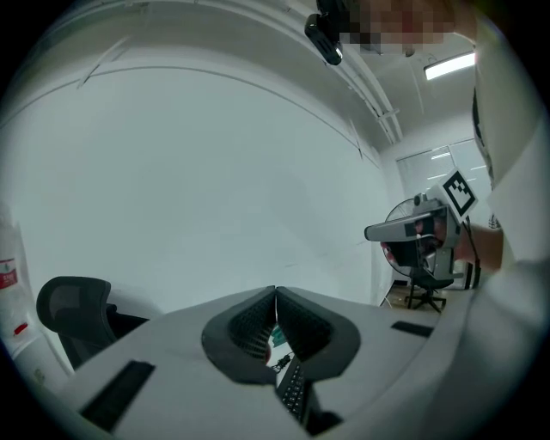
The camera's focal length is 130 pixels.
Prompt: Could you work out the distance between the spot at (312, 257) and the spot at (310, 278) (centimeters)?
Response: 11.5

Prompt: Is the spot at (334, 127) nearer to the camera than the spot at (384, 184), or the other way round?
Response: spot at (334, 127)

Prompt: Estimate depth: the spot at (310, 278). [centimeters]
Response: 64.0

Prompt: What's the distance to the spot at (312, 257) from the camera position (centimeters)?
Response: 66.1

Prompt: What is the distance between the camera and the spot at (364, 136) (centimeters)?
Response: 150.0

